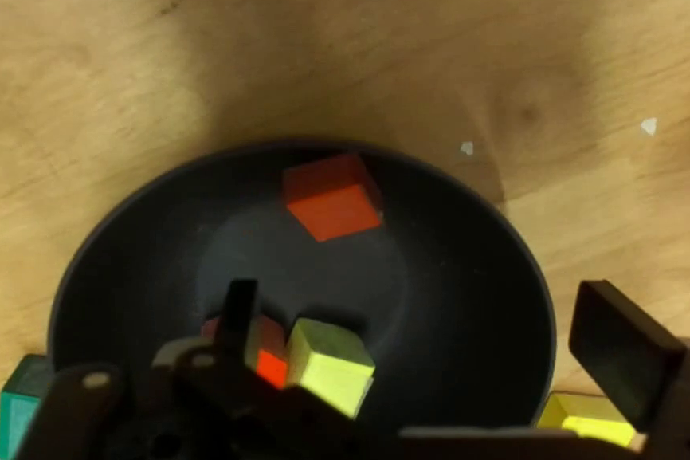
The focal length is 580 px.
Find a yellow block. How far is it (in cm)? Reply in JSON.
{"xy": [331, 365], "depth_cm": 23.2}
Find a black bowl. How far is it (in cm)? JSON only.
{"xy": [299, 269], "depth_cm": 25.2}
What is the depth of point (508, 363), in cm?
22.0
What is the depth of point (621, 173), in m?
0.243
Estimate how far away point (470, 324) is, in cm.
23.6
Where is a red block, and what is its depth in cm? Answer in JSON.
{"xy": [333, 198], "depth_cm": 20.1}
